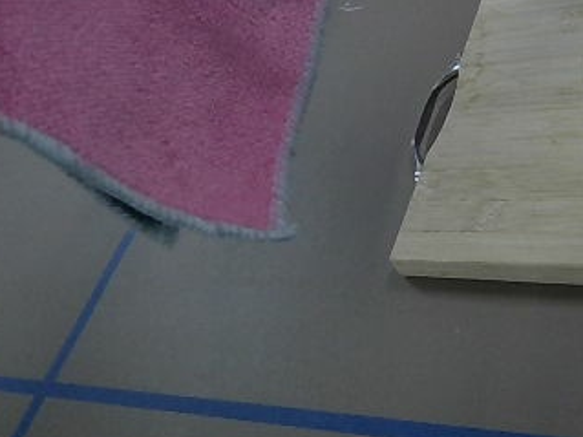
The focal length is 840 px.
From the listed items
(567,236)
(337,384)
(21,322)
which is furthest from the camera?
(21,322)

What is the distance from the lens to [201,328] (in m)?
0.541

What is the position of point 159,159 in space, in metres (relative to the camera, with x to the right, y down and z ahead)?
(-0.039, -0.018, 0.258)

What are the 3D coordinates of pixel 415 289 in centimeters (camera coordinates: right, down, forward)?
(6.9, 4.0, 47.3)

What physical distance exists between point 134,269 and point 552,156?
0.306 m

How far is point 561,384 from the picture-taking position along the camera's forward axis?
39.5cm

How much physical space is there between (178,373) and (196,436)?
1.92 inches

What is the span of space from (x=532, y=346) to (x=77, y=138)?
262mm

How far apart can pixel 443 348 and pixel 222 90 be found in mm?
223

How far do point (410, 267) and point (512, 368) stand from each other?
0.279 ft

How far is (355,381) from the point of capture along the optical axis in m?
0.457

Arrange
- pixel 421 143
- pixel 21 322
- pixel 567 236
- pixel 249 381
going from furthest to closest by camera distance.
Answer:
pixel 21 322 > pixel 421 143 > pixel 249 381 > pixel 567 236

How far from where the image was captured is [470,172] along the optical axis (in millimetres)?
485

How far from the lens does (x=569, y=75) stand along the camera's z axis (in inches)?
19.43

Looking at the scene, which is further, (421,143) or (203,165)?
(421,143)

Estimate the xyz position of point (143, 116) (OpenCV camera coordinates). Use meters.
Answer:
(-0.045, -0.031, 0.258)

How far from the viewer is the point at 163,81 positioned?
264mm

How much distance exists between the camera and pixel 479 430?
403 millimetres

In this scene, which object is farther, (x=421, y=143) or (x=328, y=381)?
(x=421, y=143)

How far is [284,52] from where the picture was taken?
0.284m

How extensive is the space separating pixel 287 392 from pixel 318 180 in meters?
0.157

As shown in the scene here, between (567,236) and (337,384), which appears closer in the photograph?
(567,236)

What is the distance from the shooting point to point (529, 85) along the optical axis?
507 mm
